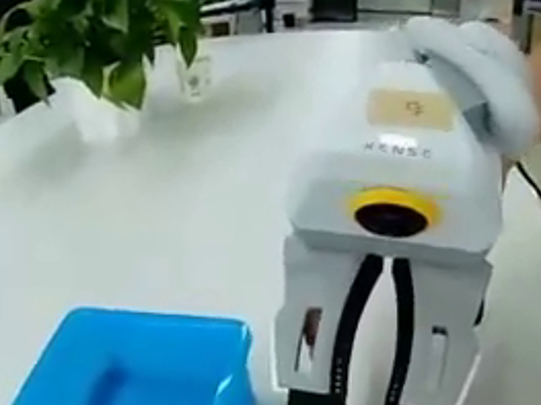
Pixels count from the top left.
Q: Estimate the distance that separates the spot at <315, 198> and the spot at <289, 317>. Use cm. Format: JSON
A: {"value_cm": 5.9}
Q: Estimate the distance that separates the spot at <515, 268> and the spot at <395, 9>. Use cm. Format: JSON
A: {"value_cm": 586.2}
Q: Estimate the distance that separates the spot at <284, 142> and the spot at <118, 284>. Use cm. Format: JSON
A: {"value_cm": 31.5}
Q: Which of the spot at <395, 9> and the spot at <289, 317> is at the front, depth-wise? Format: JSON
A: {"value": "spot at <289, 317>"}
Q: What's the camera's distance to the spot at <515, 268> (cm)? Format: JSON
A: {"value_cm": 31.2}
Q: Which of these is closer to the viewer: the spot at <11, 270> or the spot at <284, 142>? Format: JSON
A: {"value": "spot at <11, 270>"}
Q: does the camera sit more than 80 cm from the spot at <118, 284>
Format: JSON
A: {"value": false}
